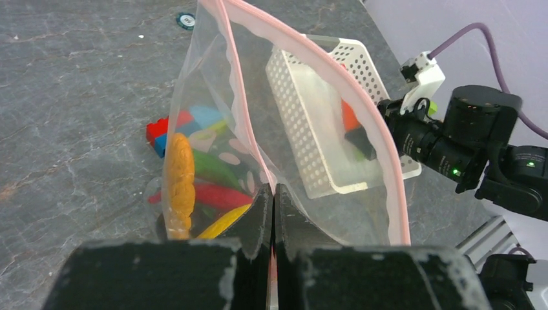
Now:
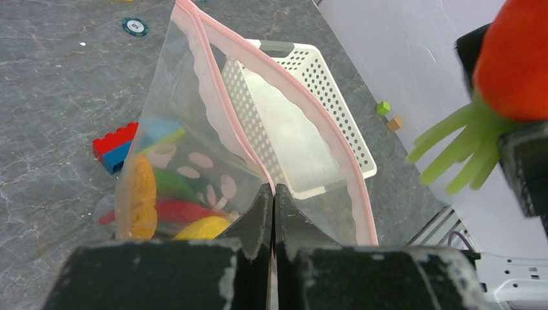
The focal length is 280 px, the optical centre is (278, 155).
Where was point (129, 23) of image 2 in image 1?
[182, 18]
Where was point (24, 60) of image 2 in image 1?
[92, 50]
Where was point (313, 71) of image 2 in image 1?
[357, 67]
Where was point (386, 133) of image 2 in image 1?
hidden
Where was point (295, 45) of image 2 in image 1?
[340, 40]
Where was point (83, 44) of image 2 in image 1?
[141, 36]
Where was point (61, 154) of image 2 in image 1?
[118, 136]
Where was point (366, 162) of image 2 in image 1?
[409, 162]
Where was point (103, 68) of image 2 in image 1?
[158, 58]
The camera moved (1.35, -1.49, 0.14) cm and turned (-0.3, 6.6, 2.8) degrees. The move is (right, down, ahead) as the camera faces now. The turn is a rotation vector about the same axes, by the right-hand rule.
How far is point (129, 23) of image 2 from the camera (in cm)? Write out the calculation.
In image 1: (182, 18)
Lens distortion: small
Corrected for the turn = (182, 18) rotated by (0.3, -6.6, -2.8) degrees = (137, 15)
Parallax in x = 137 − 129 = 8 px, too small to triangulate
Estimated depth ≈ 47.9 cm
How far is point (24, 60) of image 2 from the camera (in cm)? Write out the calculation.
In image 1: (92, 50)
Lens distortion: small
Corrected for the turn = (92, 50) rotated by (0.3, -6.6, -2.8) degrees = (35, 50)
Parallax in x = 35 − 24 = 11 px
Pixels from centre = 35 − 278 = -243 px
Depth = (focal length × move right − pixels from centre × move ahead) ÷ parallax = (280 × 1.35 − (-243) × 0.14) ÷ 11 = (378 − (-34.02)) ÷ 11 = 412.02 ÷ 11 = 37.5 cm
